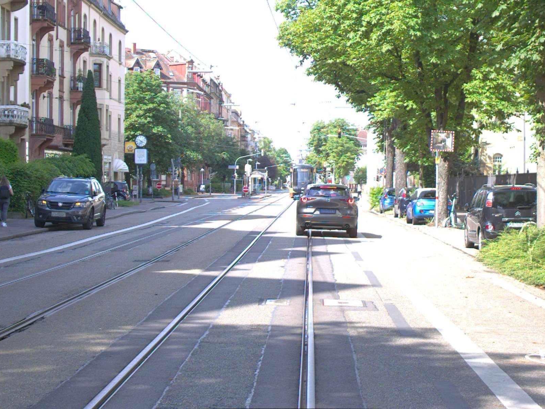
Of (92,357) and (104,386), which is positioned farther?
(92,357)

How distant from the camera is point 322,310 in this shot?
14146mm

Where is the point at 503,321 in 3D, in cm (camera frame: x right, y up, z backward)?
(276, -138, -1390)

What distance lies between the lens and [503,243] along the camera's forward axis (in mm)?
24792

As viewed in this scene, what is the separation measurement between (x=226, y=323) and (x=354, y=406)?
183 inches

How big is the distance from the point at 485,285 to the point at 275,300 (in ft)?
17.0

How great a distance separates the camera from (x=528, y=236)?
2436 centimetres

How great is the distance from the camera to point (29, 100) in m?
68.6

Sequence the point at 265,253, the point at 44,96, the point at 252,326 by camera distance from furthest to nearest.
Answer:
the point at 44,96 → the point at 265,253 → the point at 252,326

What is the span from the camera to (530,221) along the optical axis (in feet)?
89.5

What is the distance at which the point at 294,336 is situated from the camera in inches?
468

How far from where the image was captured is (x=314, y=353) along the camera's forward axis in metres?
10.8

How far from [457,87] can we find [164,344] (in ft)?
106

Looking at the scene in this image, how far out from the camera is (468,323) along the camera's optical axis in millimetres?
13440

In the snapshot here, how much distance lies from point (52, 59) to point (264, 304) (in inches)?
2333

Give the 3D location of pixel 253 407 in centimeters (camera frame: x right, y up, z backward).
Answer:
(-13, -141, -817)

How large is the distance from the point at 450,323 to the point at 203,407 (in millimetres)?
5833

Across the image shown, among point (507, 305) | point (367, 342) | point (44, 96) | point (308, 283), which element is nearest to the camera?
point (367, 342)

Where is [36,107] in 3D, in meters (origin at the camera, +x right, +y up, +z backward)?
(-12.96, 5.29, -64.10)

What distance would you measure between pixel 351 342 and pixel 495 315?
3.53m

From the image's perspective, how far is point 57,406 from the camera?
8008 millimetres

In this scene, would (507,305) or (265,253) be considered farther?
(265,253)

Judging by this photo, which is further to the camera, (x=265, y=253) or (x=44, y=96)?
(x=44, y=96)
